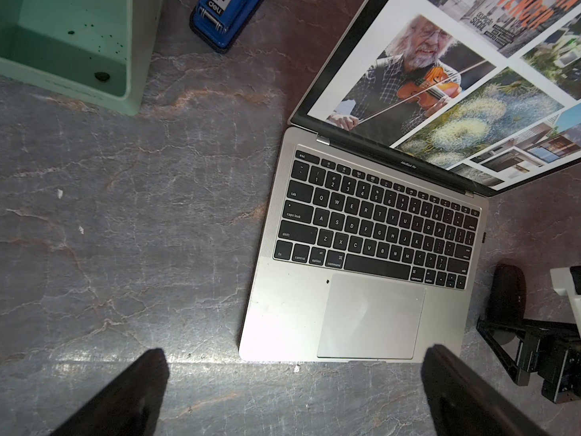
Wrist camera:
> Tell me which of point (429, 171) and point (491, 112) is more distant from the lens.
point (429, 171)
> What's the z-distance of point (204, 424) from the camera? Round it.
~26 centimetres
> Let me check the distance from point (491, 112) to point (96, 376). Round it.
~39 centimetres
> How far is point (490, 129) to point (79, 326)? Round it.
~39 centimetres
